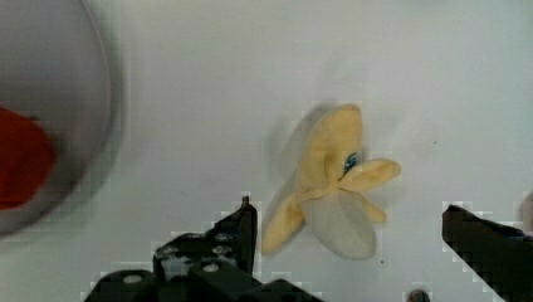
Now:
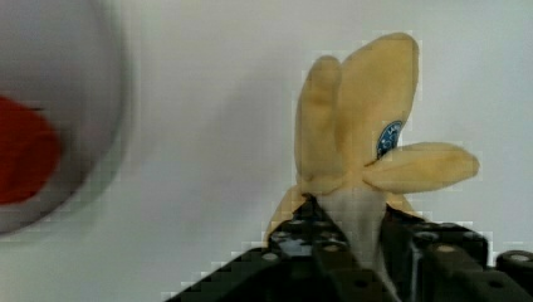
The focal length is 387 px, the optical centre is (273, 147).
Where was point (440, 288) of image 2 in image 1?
on the gripper
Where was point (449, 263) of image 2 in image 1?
on the gripper
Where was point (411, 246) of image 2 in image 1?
on the gripper
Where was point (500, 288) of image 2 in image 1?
on the gripper
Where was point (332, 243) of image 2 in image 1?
on the gripper
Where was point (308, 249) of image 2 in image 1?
on the gripper
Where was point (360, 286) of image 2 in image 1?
on the gripper
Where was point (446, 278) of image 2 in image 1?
on the gripper
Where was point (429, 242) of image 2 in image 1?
on the gripper
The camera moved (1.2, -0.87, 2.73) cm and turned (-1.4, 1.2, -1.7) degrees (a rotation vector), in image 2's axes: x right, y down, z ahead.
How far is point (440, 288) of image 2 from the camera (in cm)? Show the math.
In image 1: it moves with the camera, so can't triangulate
Depth ~ 11.4 cm
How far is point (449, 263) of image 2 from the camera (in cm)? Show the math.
In image 1: it moves with the camera, so can't triangulate
Depth ~ 10.9 cm
